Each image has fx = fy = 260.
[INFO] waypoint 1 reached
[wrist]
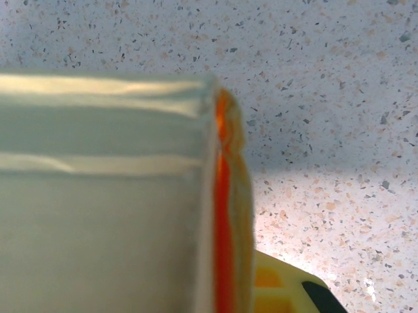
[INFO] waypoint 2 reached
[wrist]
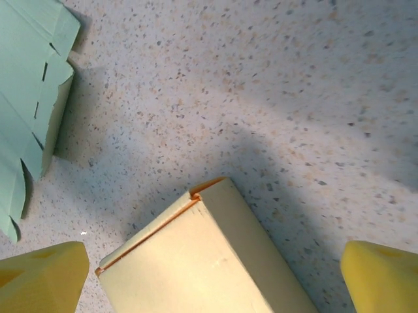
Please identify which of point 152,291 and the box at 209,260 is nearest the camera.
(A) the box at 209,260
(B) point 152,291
(A)
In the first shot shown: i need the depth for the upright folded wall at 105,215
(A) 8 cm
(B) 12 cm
(B)
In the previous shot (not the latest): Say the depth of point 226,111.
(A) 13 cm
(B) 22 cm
(A)
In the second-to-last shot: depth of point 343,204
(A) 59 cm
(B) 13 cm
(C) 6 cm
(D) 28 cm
(B)
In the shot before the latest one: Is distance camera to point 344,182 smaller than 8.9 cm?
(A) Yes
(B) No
(B)
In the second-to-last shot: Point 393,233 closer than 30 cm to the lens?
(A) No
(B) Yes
(B)
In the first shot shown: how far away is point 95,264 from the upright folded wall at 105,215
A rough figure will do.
2 cm
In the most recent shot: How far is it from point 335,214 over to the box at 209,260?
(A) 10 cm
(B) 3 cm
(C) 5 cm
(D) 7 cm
(D)
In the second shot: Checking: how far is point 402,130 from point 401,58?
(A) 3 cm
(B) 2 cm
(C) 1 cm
(A)
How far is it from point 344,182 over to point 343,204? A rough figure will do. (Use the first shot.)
1 cm
